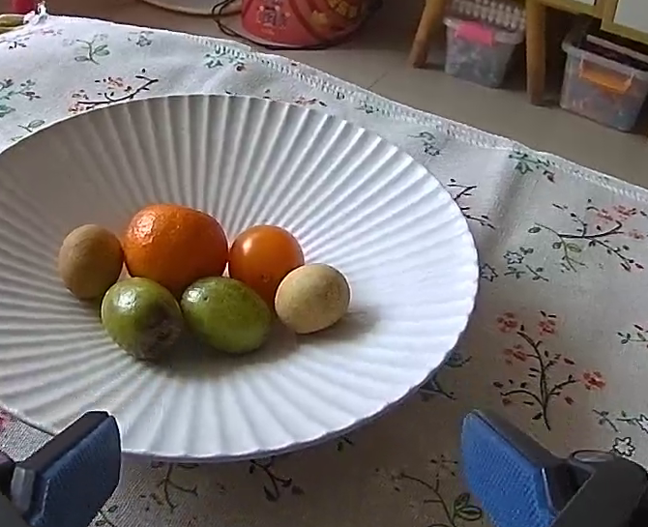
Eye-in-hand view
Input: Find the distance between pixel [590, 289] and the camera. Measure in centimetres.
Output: 32.2 cm.
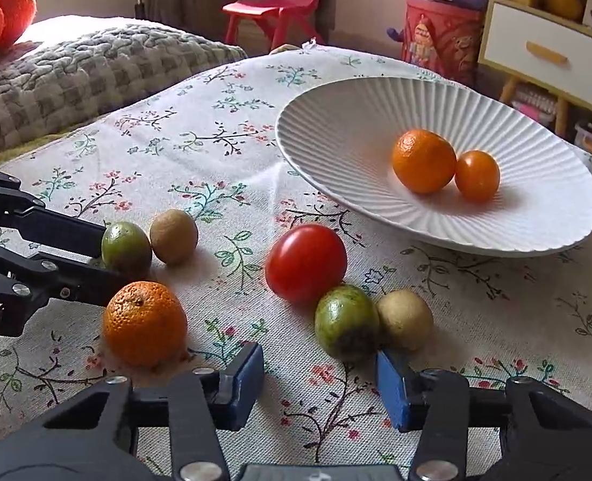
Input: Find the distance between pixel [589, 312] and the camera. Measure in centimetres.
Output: 17.5 cm.
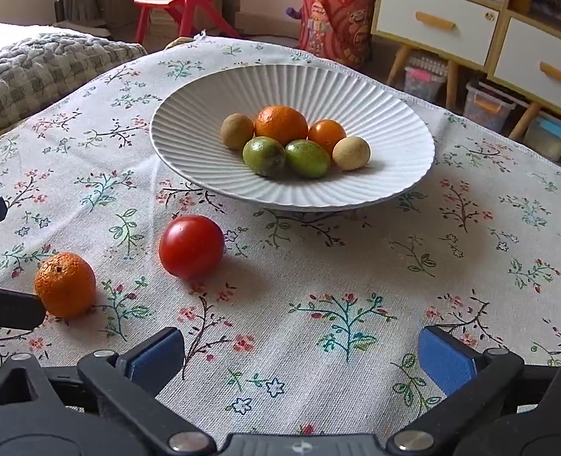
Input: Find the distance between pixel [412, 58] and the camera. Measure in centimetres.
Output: 108.2 cm.
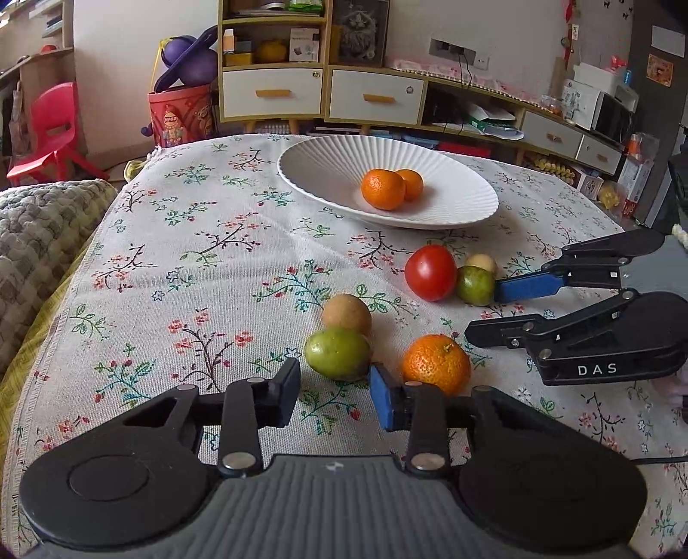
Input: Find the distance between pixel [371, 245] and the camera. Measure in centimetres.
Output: 24.7 cm.
